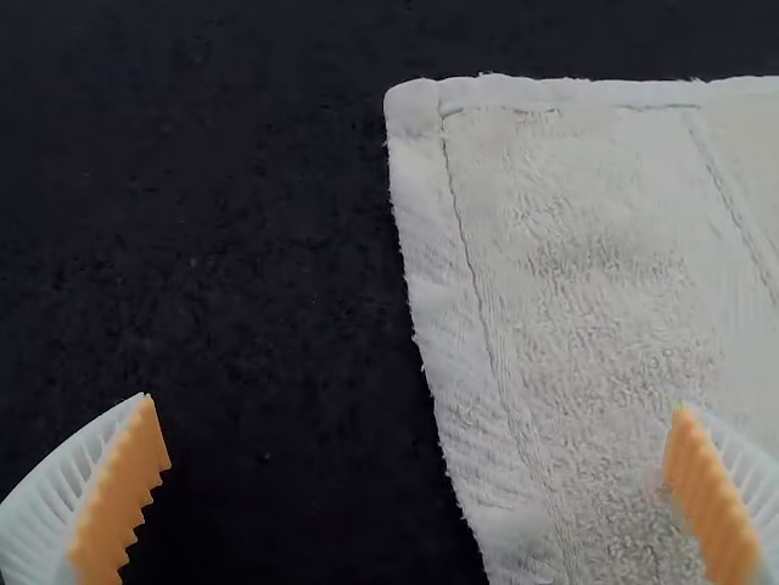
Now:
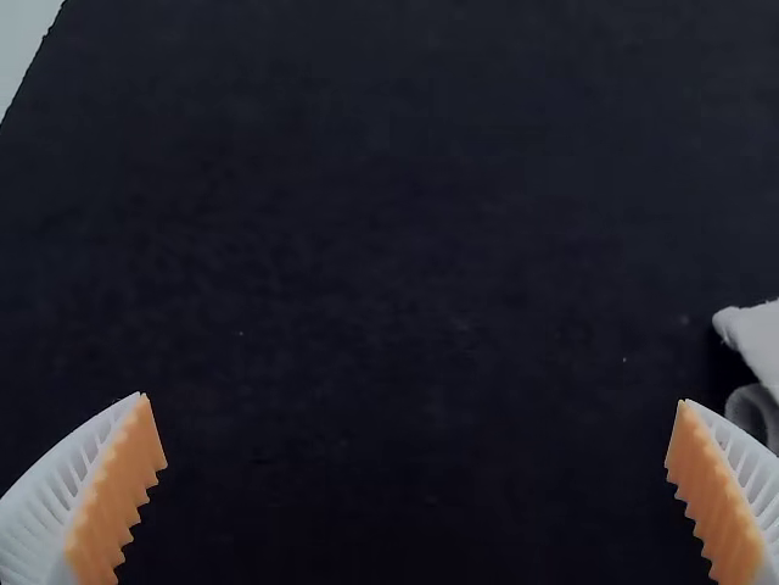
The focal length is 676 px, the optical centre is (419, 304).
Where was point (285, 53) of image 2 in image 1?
[27, 198]
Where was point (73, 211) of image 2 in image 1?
out of view
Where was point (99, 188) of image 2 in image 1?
out of view
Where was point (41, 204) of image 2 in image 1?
out of view
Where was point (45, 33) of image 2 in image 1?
out of view
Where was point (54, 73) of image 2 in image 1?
out of view
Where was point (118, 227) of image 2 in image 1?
out of view
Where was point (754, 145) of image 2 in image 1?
out of view
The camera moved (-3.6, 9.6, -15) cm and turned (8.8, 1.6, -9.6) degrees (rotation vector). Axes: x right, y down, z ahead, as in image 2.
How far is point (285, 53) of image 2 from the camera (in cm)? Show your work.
Same point in image 1: (27, 198)
Lens distortion: too large to triangulate
Depth by eye ≈ 29.1 cm
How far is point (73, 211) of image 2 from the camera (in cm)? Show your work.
Same point in image 1: out of view, so can't triangulate
Depth by eye ≈ 22.4 cm
